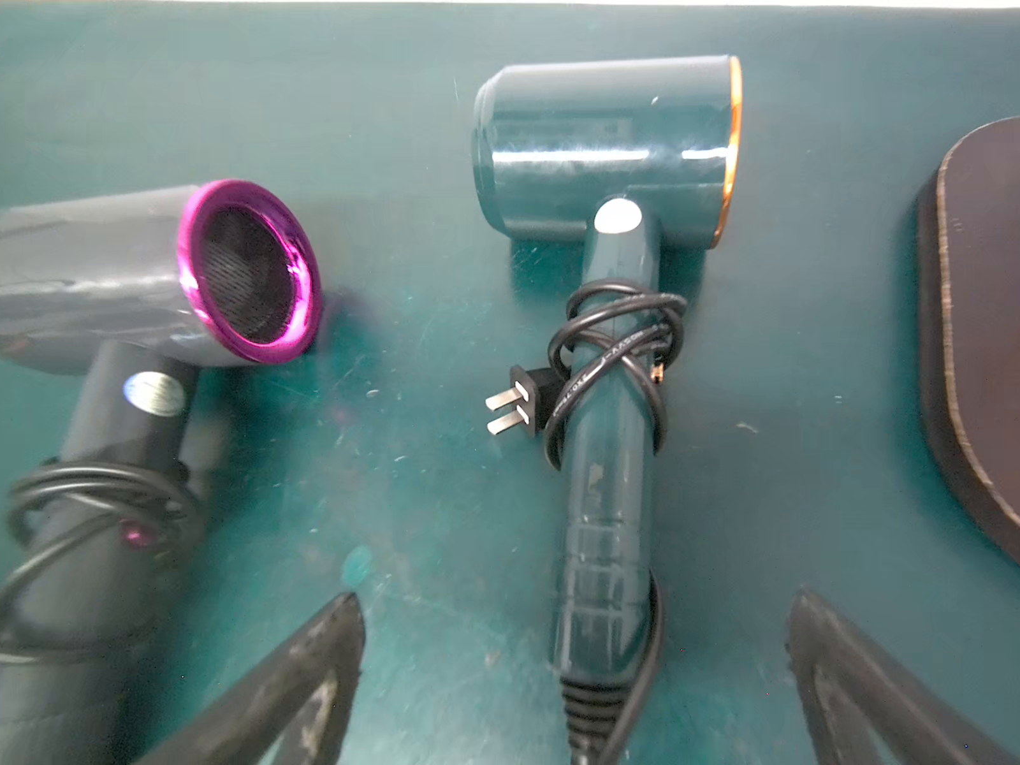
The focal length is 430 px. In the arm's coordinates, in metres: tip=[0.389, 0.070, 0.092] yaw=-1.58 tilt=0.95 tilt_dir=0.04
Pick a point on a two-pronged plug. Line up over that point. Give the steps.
Two-pronged plug: at (531, 394)
Going straight down, the gripper lands at: (582, 617)
Offset right in the picture ≈ -0.021 m
Offset up in the picture ≈ 0.077 m
Picture right, in the arm's axes = (cos(yaw), sin(yaw)) = (cos(-1.58), sin(-1.58)) = (-0.009, -1.000)
Picture up, in the arm's axes = (-sin(yaw), cos(yaw)) = (1.000, -0.009)
Move = offset right × picture right + offset up × picture up = -0.021 × (-0.009, -1.000) + 0.077 × (1.000, -0.009) = (0.077, 0.020) m
Goal = tip + move = (0.389, 0.070) + (0.077, 0.020) = (0.466, 0.090) m
Length of the move = √(0.077² + 0.020²) = 0.080 m
Lined up to begin with (within 0.02 m)? 0.080 ≥ 0.02, so no
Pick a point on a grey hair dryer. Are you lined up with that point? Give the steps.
Grey hair dryer: at (141, 288)
Going straight down, the gripper lands at: (582, 617)
Offset right in the picture ≈ -0.179 m
Offset up in the picture ≈ 0.109 m
Picture right, in the arm's axes = (cos(yaw), sin(yaw)) = (cos(-1.58), sin(-1.58)) = (-0.009, -1.000)
Picture up, in the arm's axes = (-sin(yaw), cos(yaw)) = (1.000, -0.009)
Move = offset right × picture right + offset up × picture up = -0.179 × (-0.009, -1.000) + 0.109 × (1.000, -0.009) = (0.111, 0.178) m
Goal = tip + move = (0.389, 0.070) + (0.111, 0.178) = (0.500, 0.248) m
Length of the move = √(0.111² + 0.178²) = 0.210 m
Lined up (within 0.02 m)? 0.210 ≥ 0.02, so no
